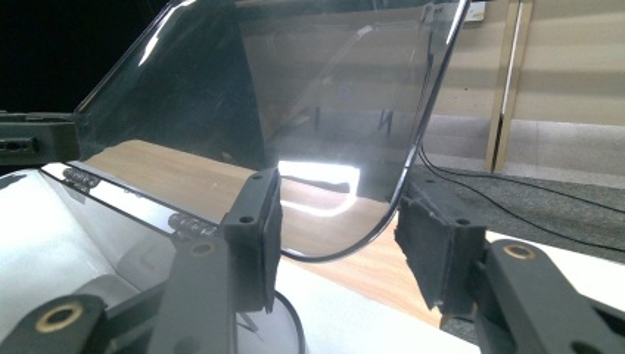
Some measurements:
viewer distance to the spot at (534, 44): 98 cm
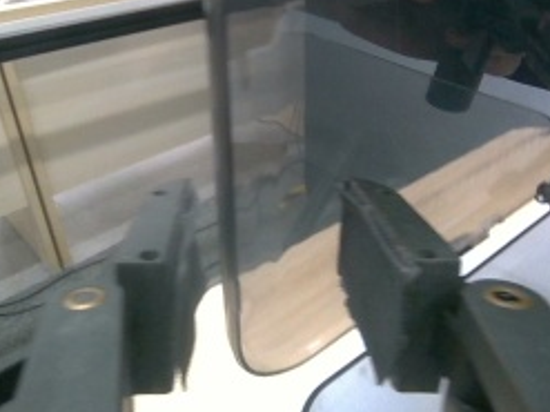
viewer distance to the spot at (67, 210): 160 cm
